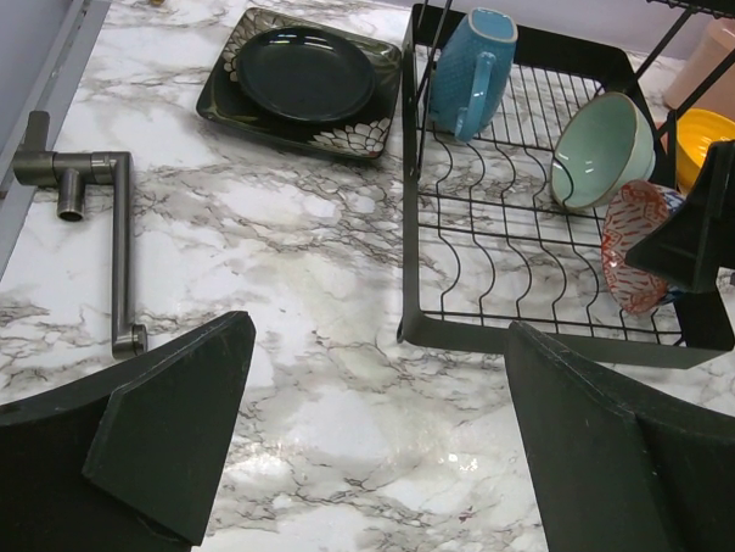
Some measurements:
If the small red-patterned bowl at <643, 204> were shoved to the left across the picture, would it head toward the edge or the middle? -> the middle
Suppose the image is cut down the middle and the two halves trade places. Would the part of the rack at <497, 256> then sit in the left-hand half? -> yes
